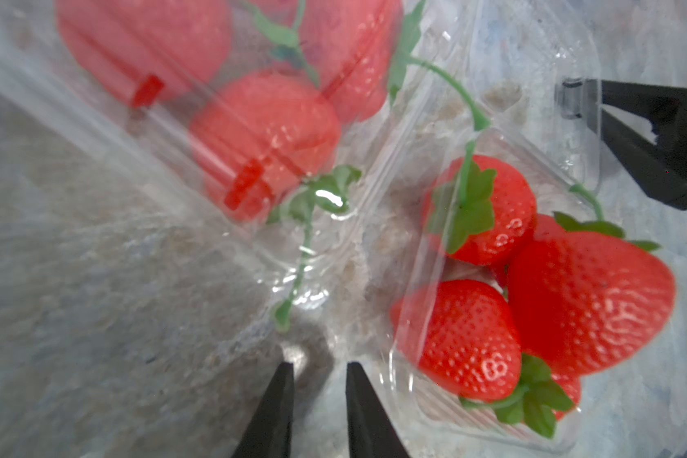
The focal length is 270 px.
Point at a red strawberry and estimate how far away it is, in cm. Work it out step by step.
Location: (472, 358)
Edges: (406, 356), (516, 330)
Size in pixels = √((516 − 406)² + (356 − 330)²) = 113 px
Actual size ≈ 3.9 cm
Depth = focal length × actual size / size in pixels = 270 × 3.9 / 113 = 9.3 cm
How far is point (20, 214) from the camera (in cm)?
7.3
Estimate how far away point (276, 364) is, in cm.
9.8
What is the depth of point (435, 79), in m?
0.134
